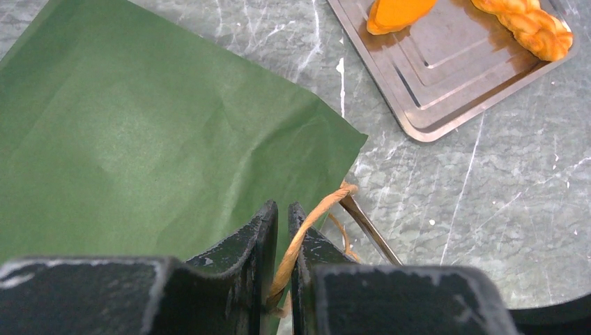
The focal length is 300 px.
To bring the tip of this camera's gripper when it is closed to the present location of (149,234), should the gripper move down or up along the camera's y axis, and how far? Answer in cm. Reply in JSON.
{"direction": "down", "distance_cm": 4.8}

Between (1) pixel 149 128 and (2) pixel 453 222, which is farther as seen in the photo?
(2) pixel 453 222

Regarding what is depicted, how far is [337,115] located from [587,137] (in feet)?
1.278

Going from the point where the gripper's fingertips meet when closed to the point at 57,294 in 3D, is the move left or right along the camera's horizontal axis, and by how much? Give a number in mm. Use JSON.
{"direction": "left", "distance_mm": 19}

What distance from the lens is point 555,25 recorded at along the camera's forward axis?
1.390 feet

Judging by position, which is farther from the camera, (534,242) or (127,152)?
(534,242)

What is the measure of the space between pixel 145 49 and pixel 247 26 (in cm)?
12.3

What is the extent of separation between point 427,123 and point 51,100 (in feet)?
1.439

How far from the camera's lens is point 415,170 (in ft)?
1.255

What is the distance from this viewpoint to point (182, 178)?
1.052ft

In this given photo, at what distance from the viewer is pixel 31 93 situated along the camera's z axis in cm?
31.1

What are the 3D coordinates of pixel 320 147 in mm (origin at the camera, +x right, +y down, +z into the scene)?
(32, -26, 363)

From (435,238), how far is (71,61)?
1.542ft

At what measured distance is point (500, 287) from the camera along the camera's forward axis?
38.0cm

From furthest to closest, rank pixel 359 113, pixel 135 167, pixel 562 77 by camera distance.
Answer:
pixel 562 77 → pixel 359 113 → pixel 135 167

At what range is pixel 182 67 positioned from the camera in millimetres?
345

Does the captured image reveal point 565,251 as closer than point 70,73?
No

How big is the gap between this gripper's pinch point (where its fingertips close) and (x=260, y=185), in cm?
19.5

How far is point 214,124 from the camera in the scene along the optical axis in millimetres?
340

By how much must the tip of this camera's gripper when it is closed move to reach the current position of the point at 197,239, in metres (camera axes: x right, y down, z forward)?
(-0.093, 0.054, 0.159)

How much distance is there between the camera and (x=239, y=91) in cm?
35.4

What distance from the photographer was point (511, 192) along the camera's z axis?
405mm

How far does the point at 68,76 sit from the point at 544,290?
2.078ft

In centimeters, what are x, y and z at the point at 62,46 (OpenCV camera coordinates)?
(-25.4, -13.5, 32.5)

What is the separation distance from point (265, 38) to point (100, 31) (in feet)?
0.613

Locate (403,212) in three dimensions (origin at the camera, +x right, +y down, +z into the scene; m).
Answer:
(0.134, 0.053, 0.371)

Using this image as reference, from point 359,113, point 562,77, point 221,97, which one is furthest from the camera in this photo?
point 562,77
